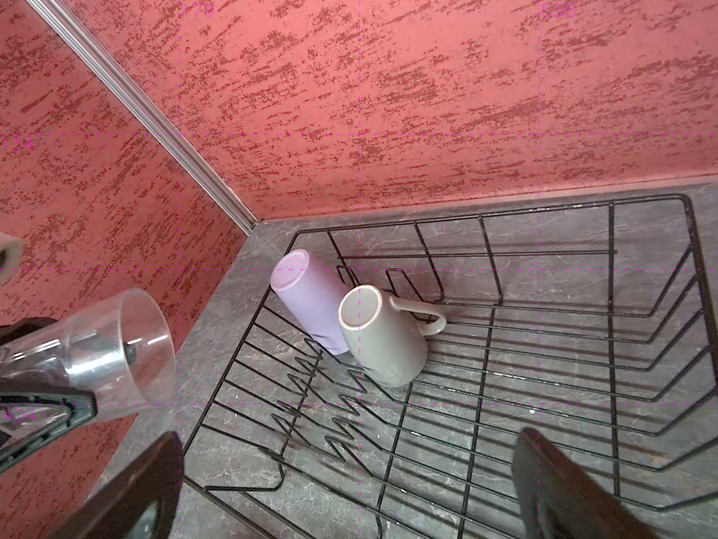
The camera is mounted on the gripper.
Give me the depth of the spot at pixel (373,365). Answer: About 15.1 inches.
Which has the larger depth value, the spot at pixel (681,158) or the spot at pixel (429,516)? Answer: The spot at pixel (681,158).
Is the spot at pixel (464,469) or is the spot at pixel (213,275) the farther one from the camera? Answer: The spot at pixel (213,275).
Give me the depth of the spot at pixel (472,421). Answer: About 14.5 inches.
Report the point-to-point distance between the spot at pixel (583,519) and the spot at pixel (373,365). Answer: About 12.4 inches.
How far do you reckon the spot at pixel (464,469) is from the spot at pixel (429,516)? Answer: About 2.1 inches.
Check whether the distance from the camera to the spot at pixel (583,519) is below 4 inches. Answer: Yes.
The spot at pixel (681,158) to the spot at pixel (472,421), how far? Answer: About 15.2 inches.
